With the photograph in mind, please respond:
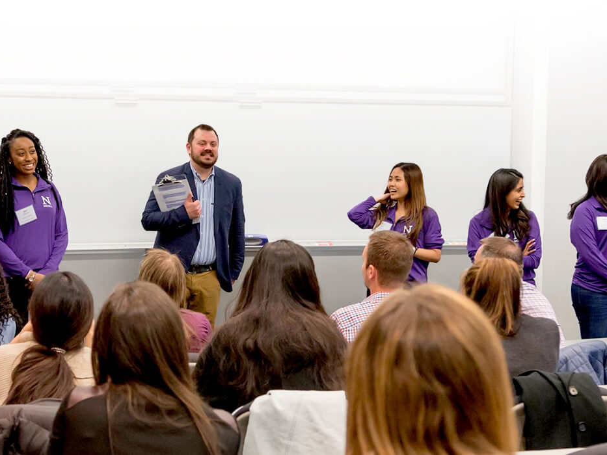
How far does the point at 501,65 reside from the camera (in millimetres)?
6856

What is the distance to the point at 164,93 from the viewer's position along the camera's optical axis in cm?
602

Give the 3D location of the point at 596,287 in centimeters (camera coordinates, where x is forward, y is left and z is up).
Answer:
(556, -172, -36)

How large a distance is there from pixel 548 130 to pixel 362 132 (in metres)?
1.39

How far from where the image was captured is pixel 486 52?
22.4 feet

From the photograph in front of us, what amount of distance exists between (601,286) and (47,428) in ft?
13.9

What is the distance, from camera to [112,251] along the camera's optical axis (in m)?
5.92

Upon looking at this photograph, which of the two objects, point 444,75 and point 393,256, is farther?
point 444,75

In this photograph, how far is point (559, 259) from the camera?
22.7 feet

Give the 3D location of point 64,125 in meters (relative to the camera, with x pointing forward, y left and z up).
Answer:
(5.79, 1.57, 0.67)

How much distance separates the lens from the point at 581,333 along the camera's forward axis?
5.77m

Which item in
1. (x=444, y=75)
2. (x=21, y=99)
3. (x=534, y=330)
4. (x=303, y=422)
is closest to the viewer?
(x=303, y=422)

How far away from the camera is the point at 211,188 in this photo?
5.53 meters

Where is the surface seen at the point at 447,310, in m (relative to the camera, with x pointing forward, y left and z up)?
(1.25, -0.19, -0.11)

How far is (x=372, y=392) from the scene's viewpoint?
1256 millimetres

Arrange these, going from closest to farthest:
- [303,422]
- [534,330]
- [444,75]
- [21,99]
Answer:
[303,422], [534,330], [21,99], [444,75]

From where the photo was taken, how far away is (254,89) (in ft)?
20.5

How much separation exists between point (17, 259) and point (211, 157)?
1.33 meters

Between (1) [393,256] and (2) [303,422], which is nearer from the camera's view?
(2) [303,422]

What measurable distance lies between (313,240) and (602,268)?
1.94 meters

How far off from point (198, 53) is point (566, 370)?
11.8 ft

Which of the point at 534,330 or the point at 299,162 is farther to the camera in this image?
the point at 299,162

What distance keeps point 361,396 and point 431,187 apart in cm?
558
